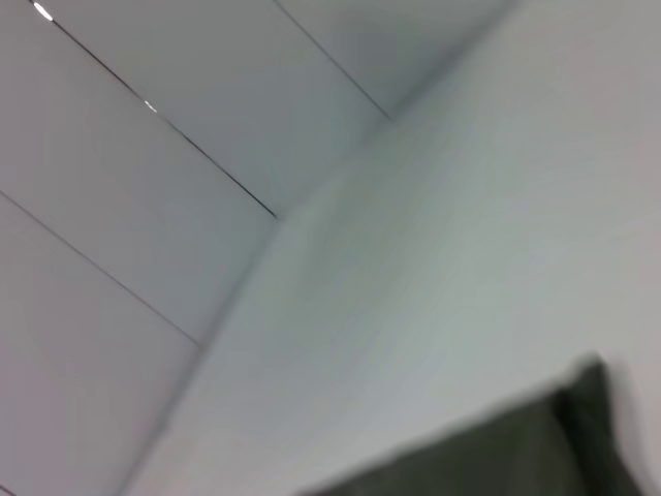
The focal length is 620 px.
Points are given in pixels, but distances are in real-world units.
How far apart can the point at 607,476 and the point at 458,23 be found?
3.108ft

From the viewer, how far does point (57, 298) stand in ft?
3.605

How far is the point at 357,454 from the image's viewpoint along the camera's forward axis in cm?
46.1

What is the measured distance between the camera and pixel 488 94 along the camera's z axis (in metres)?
0.768

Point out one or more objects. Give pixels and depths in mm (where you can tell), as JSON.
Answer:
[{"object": "table", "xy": [465, 227], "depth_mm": 573}, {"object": "shirt", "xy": [516, 444]}]

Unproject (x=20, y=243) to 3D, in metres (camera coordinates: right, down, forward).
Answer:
(-0.549, -0.014, 1.097)

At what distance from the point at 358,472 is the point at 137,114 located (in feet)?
3.646

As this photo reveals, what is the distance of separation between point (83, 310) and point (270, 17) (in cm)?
63.4

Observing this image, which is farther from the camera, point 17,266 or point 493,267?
point 17,266

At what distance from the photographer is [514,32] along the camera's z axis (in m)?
0.861

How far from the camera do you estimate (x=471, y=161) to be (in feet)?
2.187

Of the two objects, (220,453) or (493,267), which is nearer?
(493,267)

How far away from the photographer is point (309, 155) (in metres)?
1.361

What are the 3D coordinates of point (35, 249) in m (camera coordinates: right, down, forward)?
(-0.529, -0.004, 1.111)

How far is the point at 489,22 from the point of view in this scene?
1.023 metres

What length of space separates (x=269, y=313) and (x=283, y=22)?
0.583 m

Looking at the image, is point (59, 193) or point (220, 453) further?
point (59, 193)

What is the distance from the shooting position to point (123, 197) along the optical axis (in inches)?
49.71
